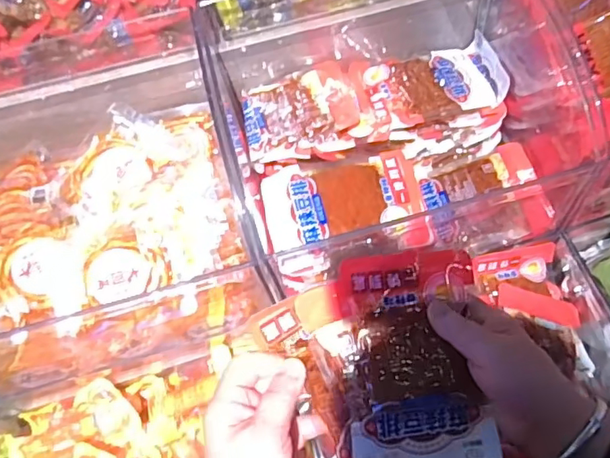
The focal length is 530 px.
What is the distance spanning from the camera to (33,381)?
21.00 inches

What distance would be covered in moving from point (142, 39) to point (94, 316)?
0.270 metres

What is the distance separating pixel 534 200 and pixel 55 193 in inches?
18.89

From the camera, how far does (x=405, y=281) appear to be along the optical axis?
0.361 metres

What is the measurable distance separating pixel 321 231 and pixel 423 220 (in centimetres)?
10.0

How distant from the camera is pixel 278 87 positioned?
580 mm

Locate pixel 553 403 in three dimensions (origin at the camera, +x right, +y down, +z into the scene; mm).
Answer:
(154, 108, 312)

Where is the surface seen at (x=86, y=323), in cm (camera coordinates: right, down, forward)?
(-19.1, 8.3, 48.2)

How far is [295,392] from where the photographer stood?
327 mm

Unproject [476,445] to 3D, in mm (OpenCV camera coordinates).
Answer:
(114, 143, 338)

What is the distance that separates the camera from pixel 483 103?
1.842 ft

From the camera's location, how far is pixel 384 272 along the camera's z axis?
359mm

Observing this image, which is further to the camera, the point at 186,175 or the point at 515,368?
the point at 186,175

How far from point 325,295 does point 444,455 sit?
0.431ft

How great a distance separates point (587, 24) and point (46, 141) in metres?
0.569

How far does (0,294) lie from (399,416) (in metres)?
0.376

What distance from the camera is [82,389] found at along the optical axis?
0.549 m

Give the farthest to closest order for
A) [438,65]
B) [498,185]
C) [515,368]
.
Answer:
[438,65], [498,185], [515,368]

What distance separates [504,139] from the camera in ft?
1.973

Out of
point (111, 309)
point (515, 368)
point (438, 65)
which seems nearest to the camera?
point (515, 368)

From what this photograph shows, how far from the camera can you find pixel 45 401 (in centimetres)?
59.8

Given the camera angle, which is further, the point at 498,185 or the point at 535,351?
the point at 498,185
